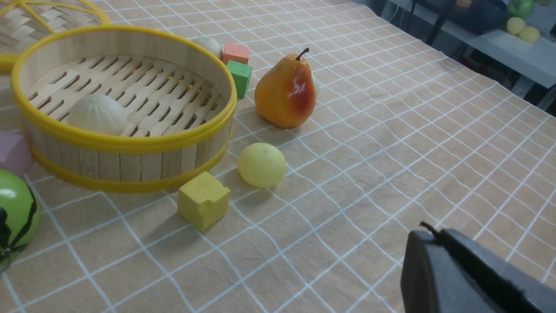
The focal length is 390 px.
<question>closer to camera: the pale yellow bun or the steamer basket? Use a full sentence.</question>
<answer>The pale yellow bun and the steamer basket differ in depth, and the closer of them is the steamer basket.</answer>
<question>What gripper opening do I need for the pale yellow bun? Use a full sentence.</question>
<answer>The span of the pale yellow bun from edge to edge is 5.6 centimeters.</answer>
